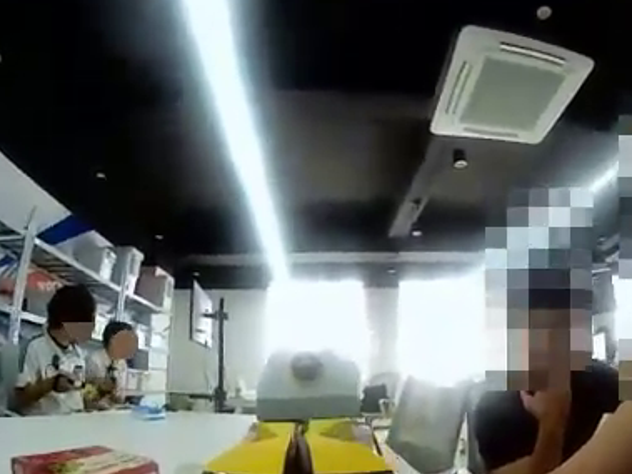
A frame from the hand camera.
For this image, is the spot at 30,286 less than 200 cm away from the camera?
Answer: No.
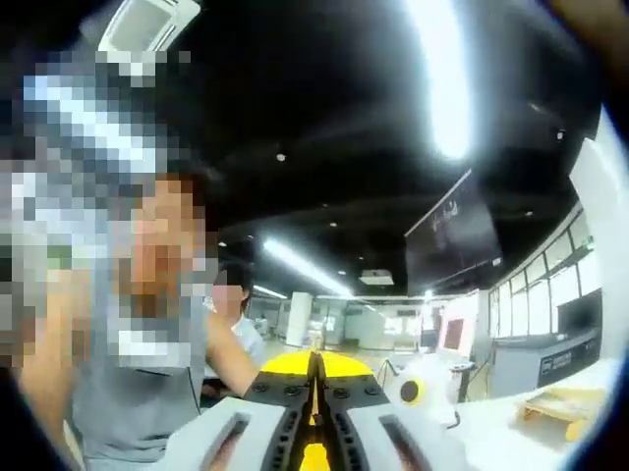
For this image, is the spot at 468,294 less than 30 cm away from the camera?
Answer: No.
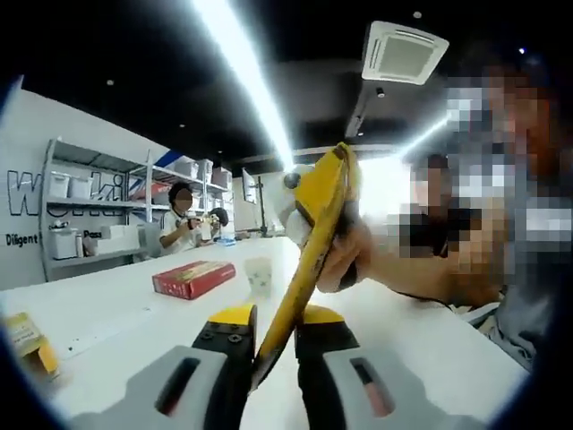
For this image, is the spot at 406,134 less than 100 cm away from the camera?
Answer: No.
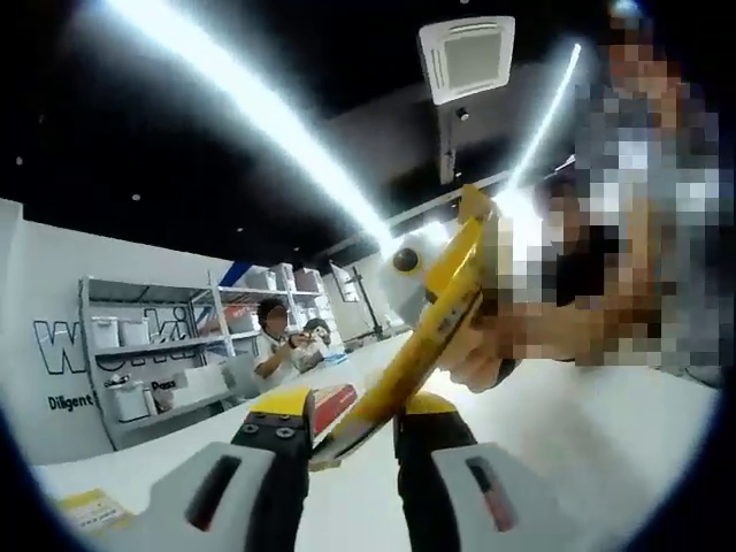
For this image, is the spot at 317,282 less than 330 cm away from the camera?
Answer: No.
